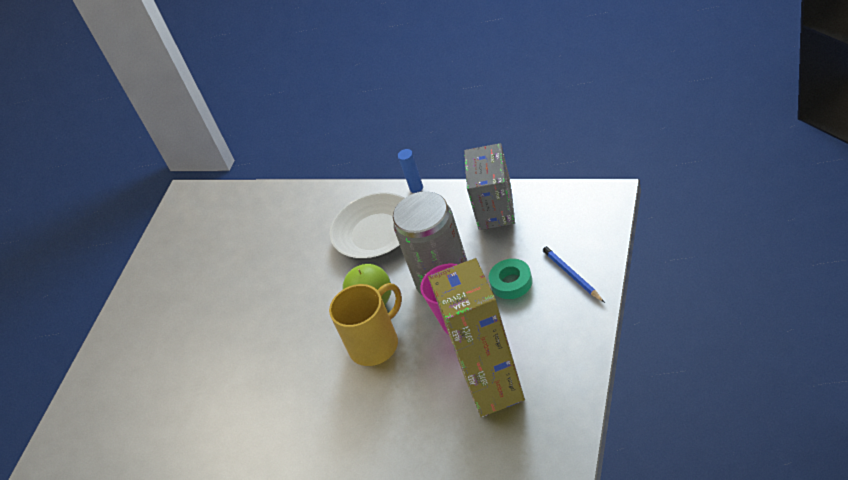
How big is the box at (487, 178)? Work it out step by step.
Real span ≈ 12.5 cm
Opposite edges: (481, 147), (496, 226)
Span in pixels = √((496 - 481)² + (226 - 147)²) = 80 px
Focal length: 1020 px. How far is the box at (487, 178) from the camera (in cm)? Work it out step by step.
Depth = focal length · real span / span in pixels = 1020 · 12.5 / 80 = 159.4 cm
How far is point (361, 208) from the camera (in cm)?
169.9
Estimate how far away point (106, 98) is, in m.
3.44
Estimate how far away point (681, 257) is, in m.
2.40
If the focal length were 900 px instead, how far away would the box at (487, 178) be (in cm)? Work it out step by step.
Depth = focal length · real span / span in pixels = 900 · 12.5 / 80 = 140.6 cm
